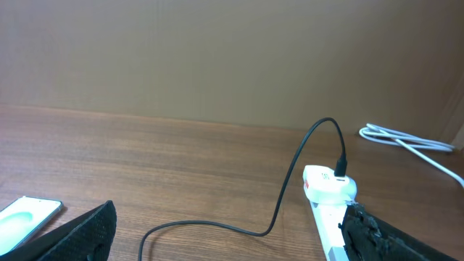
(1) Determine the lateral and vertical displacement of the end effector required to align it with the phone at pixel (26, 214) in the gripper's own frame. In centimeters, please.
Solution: 27.0 cm to the left and 15.9 cm down
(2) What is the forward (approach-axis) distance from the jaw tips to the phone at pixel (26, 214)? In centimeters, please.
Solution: 16.0 cm
